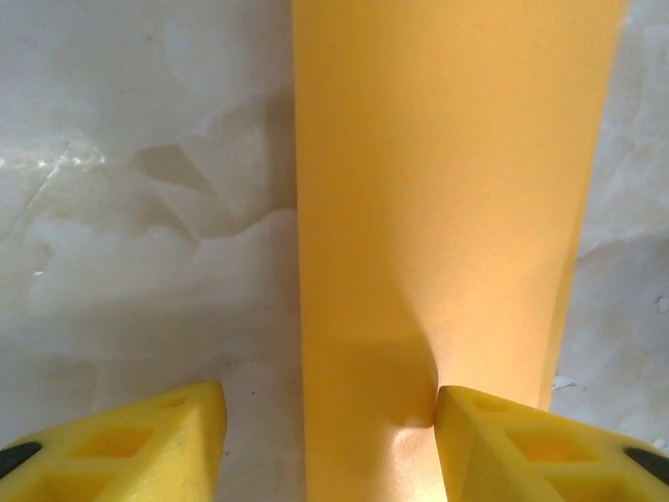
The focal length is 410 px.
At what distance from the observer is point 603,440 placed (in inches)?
2.61

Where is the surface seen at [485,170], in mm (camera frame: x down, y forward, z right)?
(-21, 103, 40)

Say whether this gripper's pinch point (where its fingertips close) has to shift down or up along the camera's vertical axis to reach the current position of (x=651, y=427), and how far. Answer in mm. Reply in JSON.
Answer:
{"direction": "down", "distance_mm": 39}

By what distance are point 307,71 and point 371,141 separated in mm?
20

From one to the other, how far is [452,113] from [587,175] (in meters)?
0.054

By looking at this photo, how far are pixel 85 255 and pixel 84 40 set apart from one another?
0.128 feet

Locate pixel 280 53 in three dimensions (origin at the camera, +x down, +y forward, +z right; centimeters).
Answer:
(-4.0, 8.2, -0.9)

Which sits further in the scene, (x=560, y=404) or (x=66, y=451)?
(x=560, y=404)

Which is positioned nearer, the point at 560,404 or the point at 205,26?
the point at 205,26

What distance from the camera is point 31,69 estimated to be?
0.069 m

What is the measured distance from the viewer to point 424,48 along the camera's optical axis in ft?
0.292

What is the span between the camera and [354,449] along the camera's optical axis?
4.43 inches

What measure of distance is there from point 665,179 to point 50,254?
17.3 cm

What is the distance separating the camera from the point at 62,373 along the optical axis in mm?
85

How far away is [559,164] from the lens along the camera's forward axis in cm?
11.4

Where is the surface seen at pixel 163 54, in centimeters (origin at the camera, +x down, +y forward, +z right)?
(-3.7, 7.5, -3.0)

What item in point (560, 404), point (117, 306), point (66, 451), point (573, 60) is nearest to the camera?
point (66, 451)

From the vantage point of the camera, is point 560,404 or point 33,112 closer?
point 33,112

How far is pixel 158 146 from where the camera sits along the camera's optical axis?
3.12 inches

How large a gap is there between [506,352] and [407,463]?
4.5 cm

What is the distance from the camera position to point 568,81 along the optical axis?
0.107 meters

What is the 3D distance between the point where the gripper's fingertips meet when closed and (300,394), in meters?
0.015

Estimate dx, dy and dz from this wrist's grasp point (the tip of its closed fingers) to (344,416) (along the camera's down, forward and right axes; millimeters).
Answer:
(9, 15, 4)

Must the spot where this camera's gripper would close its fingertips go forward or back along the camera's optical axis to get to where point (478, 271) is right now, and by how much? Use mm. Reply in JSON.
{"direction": "forward", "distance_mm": 18}

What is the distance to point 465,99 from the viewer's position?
0.096 meters

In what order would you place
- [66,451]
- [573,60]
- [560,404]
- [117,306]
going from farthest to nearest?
[560,404] → [573,60] → [117,306] → [66,451]

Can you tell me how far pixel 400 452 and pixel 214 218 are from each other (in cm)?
8.5
